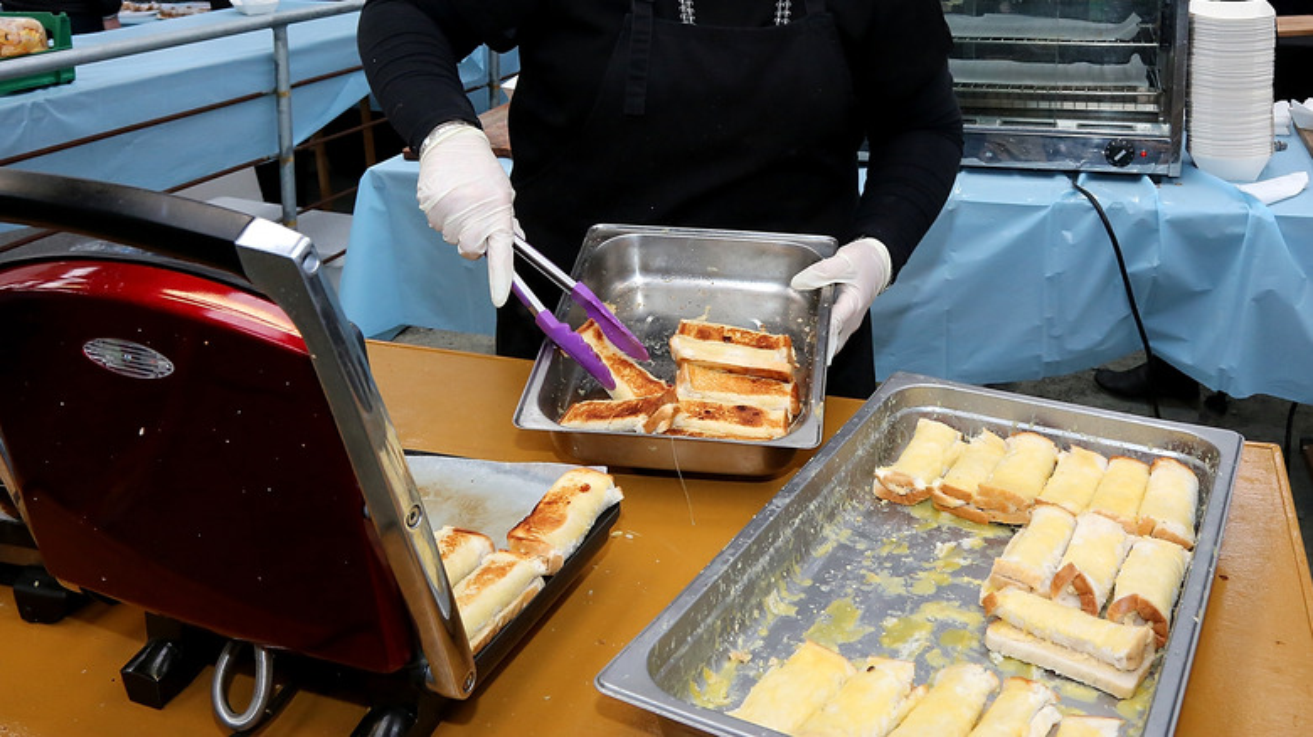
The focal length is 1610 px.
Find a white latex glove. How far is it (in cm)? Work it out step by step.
Position in the image: (470, 199)
Endpoints: (441, 125), (505, 302)
Apparent span = sqrt((505 - 441)**2 + (302 - 125)**2) = 188 px
Real span ~ 15.8 cm
Distance = focal length * real span / apparent span = 1610 * 15.8 / 188 = 135.3 cm
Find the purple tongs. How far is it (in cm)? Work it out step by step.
Position in the image: (563, 328)
Endpoints: (515, 238), (615, 387)
Apparent span = sqrt((615 - 515)**2 + (387 - 238)**2) = 179 px
Real span ~ 14.8 cm
Distance = focal length * real span / apparent span = 1610 * 14.8 / 179 = 133.1 cm
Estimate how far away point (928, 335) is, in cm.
220.1
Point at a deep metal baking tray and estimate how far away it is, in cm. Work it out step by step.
Position in the image: (653, 315)
Endpoints: (515, 423), (835, 244)
Apparent span = sqrt((835 - 515)**2 + (423 - 244)**2) = 367 px
Real span ~ 33.3 cm
Distance = focal length * real span / apparent span = 1610 * 33.3 / 367 = 146.1 cm
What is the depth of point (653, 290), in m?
1.479
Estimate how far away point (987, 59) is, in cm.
217.3
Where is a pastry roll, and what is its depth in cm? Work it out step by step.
Position in the image: (1073, 628)
Endpoints: (985, 598), (1150, 653)
Apparent span = sqrt((1150 - 985)**2 + (653 - 598)**2) = 174 px
Real span ~ 11.7 cm
Distance = focal length * real span / apparent span = 1610 * 11.7 / 174 = 108.3 cm
